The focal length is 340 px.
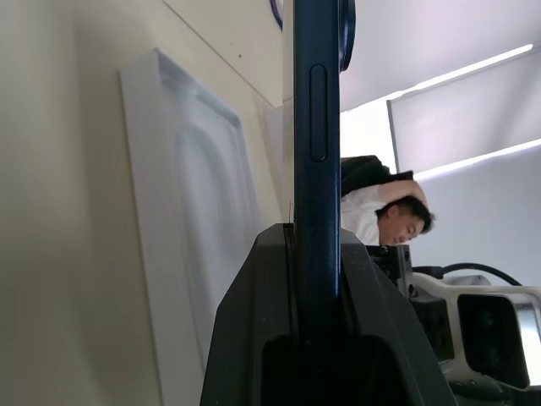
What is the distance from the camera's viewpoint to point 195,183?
7.78 inches

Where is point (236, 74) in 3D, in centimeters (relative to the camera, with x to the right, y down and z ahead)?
(-3.5, -12.7, 32.6)

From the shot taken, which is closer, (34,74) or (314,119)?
(314,119)

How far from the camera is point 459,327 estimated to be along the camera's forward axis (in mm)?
181

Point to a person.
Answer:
(380, 211)

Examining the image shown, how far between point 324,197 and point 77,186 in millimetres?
97

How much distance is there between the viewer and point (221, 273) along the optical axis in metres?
0.194

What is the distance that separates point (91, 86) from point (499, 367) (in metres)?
0.229

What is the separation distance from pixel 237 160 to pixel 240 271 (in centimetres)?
19.3

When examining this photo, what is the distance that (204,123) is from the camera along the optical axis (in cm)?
23.0

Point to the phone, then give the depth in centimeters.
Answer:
(317,127), 6.7 centimeters

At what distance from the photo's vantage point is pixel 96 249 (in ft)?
0.392

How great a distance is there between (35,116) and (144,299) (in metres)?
0.078

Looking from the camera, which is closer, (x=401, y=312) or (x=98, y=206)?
(x=401, y=312)

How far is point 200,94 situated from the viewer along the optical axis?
0.234 meters

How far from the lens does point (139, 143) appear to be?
15.6 centimetres

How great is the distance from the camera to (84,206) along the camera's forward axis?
4.73 inches

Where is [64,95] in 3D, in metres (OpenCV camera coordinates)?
(-0.080, -0.042, 0.127)

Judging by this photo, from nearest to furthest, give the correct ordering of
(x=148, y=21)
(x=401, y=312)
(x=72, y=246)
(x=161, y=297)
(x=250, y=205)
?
1. (x=401, y=312)
2. (x=72, y=246)
3. (x=161, y=297)
4. (x=148, y=21)
5. (x=250, y=205)
